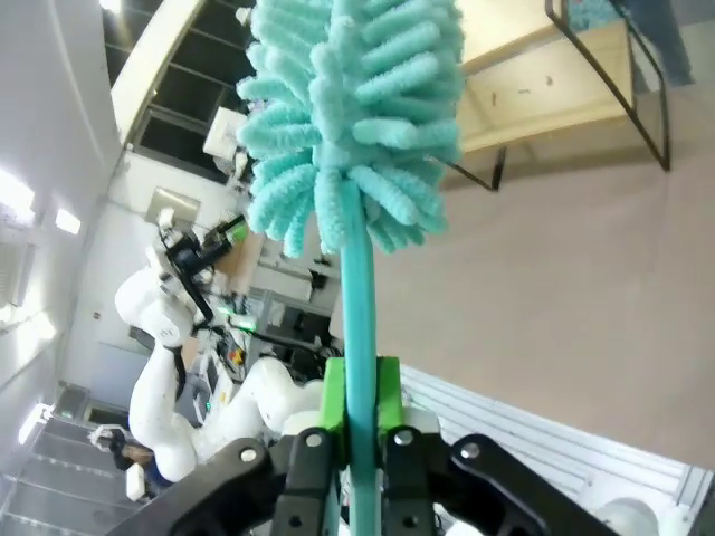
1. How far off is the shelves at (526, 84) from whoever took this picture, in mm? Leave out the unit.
607
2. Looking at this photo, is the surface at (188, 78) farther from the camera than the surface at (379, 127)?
yes
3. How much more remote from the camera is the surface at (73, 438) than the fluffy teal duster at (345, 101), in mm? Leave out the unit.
3636
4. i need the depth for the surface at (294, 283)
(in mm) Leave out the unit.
3702
